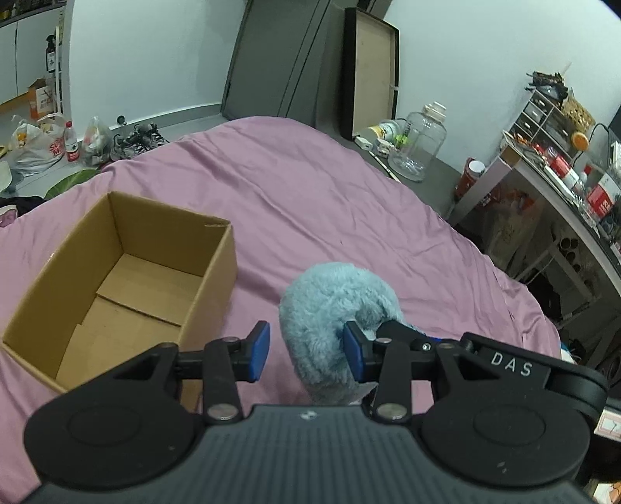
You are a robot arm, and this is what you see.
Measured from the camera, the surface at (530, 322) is 431 millimeters away.
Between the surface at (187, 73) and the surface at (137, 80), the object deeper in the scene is the surface at (187, 73).
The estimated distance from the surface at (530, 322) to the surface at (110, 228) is 694 millimeters.
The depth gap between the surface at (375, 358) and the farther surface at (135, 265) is 198 millimeters.
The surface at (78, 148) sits 891 millimeters from the camera.
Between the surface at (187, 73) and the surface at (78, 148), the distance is 650 millimeters.
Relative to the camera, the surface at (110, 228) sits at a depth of 266 millimeters.
